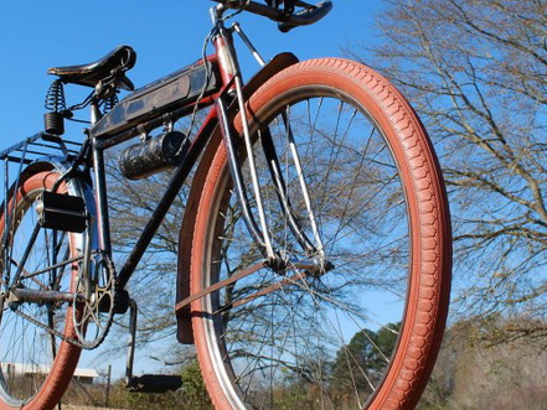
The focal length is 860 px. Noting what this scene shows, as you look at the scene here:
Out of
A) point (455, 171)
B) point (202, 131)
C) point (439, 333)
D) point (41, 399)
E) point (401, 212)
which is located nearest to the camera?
point (439, 333)

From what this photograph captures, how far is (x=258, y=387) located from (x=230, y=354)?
0.49 feet

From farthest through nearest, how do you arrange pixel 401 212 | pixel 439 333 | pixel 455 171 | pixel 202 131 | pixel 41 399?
1. pixel 455 171
2. pixel 41 399
3. pixel 202 131
4. pixel 401 212
5. pixel 439 333

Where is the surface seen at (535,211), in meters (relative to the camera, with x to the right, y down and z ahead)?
(4.45, 0.10, 14.56)

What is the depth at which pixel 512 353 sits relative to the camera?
1484 cm

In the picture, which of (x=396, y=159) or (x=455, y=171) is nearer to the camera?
(x=396, y=159)

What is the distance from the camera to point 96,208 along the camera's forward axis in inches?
142

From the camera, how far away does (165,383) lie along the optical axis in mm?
3194

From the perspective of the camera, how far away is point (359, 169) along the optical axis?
2.62 meters

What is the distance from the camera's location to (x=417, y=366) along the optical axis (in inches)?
81.2

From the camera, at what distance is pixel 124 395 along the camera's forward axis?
16.4 metres

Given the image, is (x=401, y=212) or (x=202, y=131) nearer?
(x=401, y=212)

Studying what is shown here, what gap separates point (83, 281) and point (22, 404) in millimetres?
1012

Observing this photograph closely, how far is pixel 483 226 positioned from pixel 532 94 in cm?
242

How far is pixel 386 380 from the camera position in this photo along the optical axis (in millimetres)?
2143

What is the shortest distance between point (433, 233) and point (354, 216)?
69 cm

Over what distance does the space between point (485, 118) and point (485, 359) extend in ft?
13.7

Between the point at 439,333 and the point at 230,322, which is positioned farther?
the point at 230,322

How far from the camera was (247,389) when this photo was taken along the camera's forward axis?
112 inches

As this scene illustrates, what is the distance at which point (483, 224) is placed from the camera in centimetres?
1481

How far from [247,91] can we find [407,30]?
12.4 meters

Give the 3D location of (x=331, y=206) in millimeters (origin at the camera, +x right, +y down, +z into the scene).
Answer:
(187, 3, 2745)

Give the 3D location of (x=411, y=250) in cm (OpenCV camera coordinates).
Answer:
(34, 11, 212)
